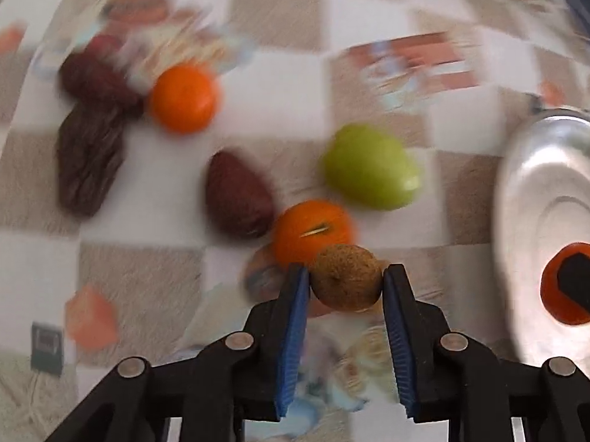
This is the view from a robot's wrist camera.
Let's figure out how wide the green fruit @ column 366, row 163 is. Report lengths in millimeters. About 46 millimeters, judging by the image.
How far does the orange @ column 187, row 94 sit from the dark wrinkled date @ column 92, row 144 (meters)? It's about 0.050 meters.
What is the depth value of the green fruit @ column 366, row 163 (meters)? Somewhere near 0.160 meters.
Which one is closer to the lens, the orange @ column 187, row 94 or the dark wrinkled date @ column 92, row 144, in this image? The dark wrinkled date is nearer.
